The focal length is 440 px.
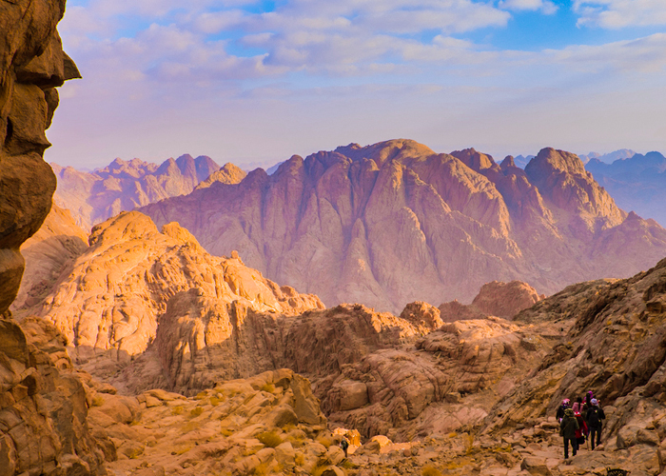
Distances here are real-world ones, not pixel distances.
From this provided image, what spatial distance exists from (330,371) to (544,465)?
38733 millimetres

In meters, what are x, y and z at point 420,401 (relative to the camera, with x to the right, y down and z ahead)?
(7.16, 13.42, 36.22)

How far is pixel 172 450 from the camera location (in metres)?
16.2

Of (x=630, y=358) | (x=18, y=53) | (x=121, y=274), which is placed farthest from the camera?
(x=121, y=274)

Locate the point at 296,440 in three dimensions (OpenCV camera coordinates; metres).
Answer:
(-1.57, 8.66, 18.88)

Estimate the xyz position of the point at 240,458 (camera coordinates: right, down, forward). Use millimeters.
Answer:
(-3294, 7822, 15641)

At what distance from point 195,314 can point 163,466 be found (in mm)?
42394

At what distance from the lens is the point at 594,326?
24.4 m

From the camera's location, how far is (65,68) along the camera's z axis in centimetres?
963

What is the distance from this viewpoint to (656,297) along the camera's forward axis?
62.9 feet

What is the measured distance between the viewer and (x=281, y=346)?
2191 inches

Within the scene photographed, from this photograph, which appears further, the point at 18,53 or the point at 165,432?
the point at 165,432

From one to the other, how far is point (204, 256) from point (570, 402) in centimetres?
6799

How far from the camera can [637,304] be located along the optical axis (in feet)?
67.8

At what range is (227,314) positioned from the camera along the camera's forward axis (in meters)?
56.4

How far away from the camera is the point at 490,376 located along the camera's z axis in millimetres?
36312

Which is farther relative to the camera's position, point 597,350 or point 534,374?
point 534,374

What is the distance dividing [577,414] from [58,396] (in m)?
15.4

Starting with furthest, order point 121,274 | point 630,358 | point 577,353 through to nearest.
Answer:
point 121,274
point 577,353
point 630,358

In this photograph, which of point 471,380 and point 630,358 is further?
point 471,380

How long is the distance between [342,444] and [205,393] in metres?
7.64

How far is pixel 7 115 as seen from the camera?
7.67 meters

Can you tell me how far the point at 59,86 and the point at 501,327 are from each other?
141 ft
